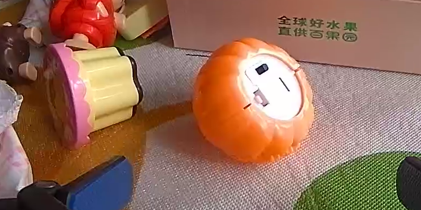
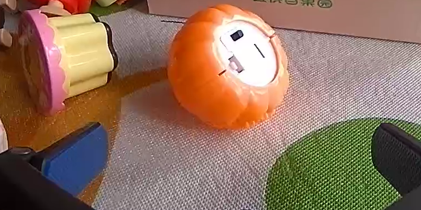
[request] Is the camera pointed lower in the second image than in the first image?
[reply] Yes
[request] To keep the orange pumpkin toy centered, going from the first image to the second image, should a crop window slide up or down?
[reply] Up
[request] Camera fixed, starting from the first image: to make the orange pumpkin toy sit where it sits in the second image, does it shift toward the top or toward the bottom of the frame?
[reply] Toward the top
